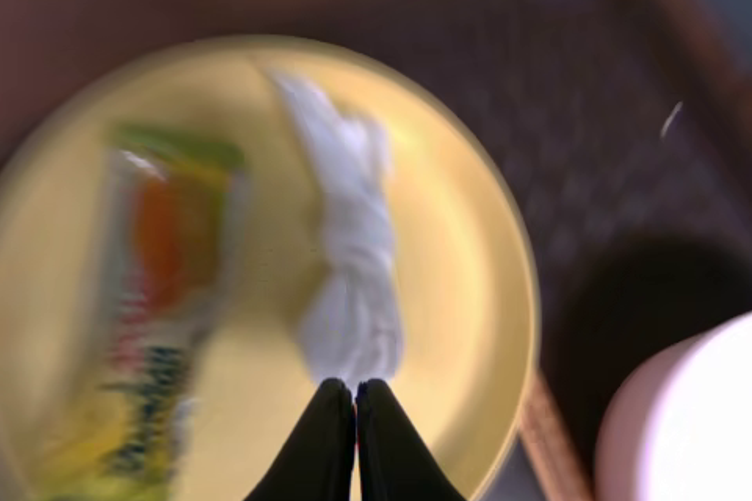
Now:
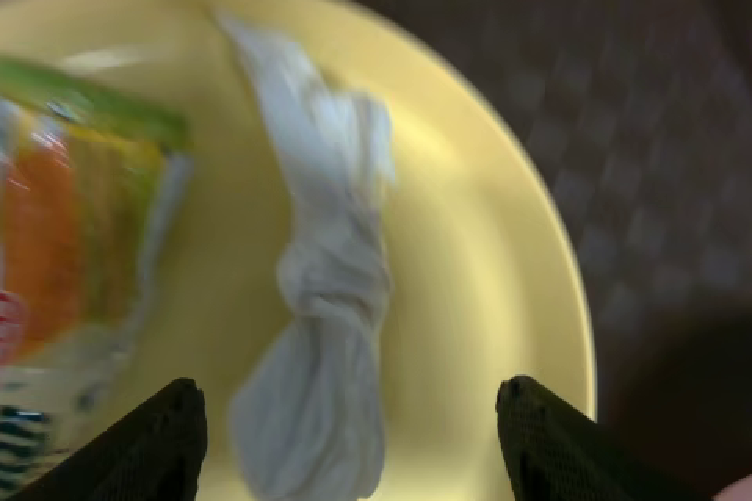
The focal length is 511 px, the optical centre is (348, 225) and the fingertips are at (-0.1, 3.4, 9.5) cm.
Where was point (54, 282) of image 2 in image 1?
[172, 264]
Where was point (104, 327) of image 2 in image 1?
[206, 290]
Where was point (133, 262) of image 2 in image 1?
[218, 245]
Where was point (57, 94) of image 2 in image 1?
[159, 144]
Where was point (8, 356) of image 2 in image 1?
[149, 314]
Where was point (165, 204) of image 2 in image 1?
[233, 205]
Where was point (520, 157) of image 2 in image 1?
[476, 148]
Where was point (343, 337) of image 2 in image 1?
[364, 278]
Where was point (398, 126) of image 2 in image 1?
[394, 137]
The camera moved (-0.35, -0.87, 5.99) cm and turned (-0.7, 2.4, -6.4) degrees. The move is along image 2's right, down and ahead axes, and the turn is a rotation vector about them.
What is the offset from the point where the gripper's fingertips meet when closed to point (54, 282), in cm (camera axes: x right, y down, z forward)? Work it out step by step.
In image 1: (172, 264)
Lens distortion: small
Corrected for the turn = (172, 264) rotated by (0.7, -2.4, 6.4) degrees = (145, 237)
Parallax in x = 145 - 54 = 91 px
Pixels from centre = 145 - 348 = -203 px
Depth = (focal length * move right - pixels from centre * move ahead) / parallax = (511 * (-0.35) - (-203) * 5.99) / 91 = (-178.85 - (-1215.97)) / 91 = 1037.12 / 91 = 11.4 cm
Right of the camera = (x - centre x) * depth / focal length = (54 - 348) * 11.4 / 511 = -6.6 cm
Down from the camera = (y - centre y) * depth / focal length = (282 - 225) * 11.4 / 511 = 1.3 cm
From the fingertips = (right, down, depth) - fingertips = (-6.6, 1.3, 11.4) - (-0.1, 3.4, 9.5) = (-6.5, -2.1, 1.9) cm
Between the fingers? no
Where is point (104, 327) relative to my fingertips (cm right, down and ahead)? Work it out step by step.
In image 1: (206, 290)
Lens distortion: small
Corrected for the turn = (206, 290) rotated by (0.7, -2.4, 6.4) degrees = (177, 267)
Parallax in x = 177 - 104 = 73 px
Pixels from centre = 177 - 348 = -171 px
Depth = (focal length * move right - pixels from centre * move ahead) / parallax = (511 * (-0.35) - (-171) * 5.99) / 73 = (-178.85 - (-1024.29)) / 73 = 845.44 / 73 = 11.6 cm
Right of the camera = (x - centre x) * depth / focal length = (104 - 348) * 11.6 / 511 = -5.5 cm
Down from the camera = (y - centre y) * depth / focal length = (327 - 225) * 11.6 / 511 = 2.3 cm
From the fingertips = (right, down, depth) - fingertips = (-5.5, 2.3, 11.6) - (-0.1, 3.4, 9.5) = (-5.4, -1.1, 2.1) cm
Between the fingers? no
